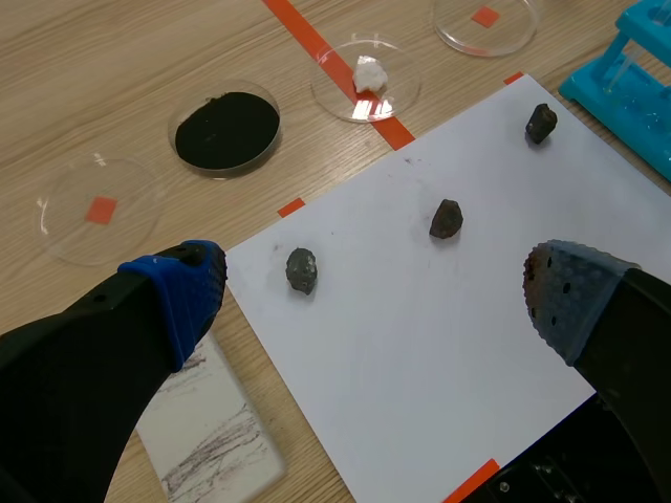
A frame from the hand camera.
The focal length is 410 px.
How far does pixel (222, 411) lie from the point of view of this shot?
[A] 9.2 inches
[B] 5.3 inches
A

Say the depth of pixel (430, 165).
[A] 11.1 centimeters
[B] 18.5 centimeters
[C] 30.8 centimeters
C

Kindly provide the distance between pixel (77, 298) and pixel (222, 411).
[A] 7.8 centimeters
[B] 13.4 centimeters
B

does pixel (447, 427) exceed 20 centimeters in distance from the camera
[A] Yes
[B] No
A

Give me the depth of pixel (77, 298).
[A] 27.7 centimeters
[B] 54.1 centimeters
A

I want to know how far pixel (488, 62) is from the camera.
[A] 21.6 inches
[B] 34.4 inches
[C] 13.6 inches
C

